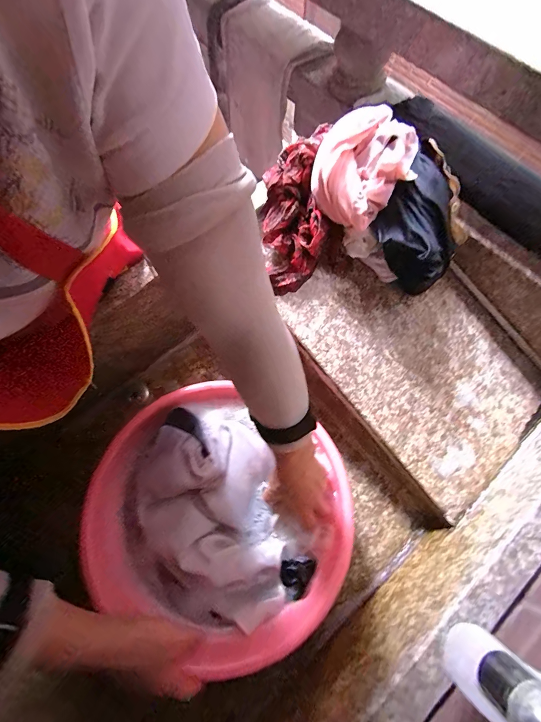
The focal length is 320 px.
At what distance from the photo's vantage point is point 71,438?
540mm

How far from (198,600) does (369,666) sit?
222 mm

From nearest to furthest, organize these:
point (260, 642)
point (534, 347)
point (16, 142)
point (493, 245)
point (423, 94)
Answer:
point (16, 142) < point (260, 642) < point (493, 245) < point (534, 347) < point (423, 94)

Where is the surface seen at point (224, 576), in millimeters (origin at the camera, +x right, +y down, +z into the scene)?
(-60, 281, 414)

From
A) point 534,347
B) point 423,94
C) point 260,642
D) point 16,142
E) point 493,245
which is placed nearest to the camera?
point 16,142

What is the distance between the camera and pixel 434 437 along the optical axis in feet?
1.618

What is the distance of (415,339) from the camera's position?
0.520 m

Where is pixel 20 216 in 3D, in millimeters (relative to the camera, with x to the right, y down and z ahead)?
(-128, -74, 162)

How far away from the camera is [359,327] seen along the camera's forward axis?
509 mm

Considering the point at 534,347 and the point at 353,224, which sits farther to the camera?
the point at 534,347

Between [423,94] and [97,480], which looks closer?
[97,480]

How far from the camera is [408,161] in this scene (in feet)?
1.465

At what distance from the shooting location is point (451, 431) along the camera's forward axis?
49.9cm

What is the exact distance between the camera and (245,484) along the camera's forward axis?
45.7cm

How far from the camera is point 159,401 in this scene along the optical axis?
483 millimetres

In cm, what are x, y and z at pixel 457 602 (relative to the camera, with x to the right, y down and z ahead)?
(19.0, 24.5, 32.1)

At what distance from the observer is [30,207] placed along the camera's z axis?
161 millimetres

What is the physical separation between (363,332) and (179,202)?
396mm

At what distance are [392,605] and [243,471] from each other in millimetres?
271

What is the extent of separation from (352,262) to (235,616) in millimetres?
537

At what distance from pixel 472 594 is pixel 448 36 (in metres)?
0.643

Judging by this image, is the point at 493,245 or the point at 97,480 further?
the point at 493,245

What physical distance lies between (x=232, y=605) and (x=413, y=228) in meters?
0.549
